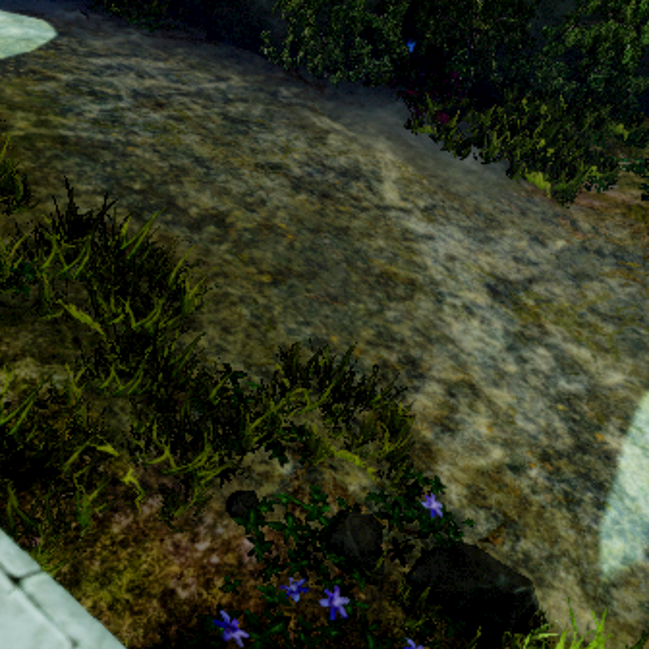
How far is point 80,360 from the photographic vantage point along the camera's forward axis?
120 inches

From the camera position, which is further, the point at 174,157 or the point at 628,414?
the point at 174,157

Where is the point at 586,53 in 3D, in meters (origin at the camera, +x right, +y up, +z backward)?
(3.67, 3.81, -8.67)

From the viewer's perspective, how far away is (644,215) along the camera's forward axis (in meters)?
6.93

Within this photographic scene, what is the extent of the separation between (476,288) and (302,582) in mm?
3248

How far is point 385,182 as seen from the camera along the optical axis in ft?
20.7

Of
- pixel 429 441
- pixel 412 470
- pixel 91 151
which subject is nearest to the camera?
pixel 412 470

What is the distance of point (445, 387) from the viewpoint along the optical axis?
3.89 m

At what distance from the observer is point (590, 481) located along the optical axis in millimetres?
3577

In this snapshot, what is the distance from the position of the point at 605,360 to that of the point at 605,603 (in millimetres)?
2243

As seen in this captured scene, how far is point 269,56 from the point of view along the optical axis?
27.1 ft

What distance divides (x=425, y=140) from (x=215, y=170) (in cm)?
317

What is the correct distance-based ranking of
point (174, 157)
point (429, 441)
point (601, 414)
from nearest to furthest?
point (429, 441)
point (601, 414)
point (174, 157)

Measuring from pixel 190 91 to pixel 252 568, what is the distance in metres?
5.79

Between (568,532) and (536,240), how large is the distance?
3657 mm

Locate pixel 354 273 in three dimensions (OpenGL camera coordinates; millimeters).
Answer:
(222, 388, -4651)

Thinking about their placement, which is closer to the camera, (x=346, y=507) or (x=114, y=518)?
(x=114, y=518)

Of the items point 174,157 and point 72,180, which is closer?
point 72,180

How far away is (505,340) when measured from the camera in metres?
4.55

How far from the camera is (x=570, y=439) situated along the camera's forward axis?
12.6ft

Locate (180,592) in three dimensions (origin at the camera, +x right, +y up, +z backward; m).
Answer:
(-0.54, -1.01, -2.34)

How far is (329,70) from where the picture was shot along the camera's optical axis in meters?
8.12

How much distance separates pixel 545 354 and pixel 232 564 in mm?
2961
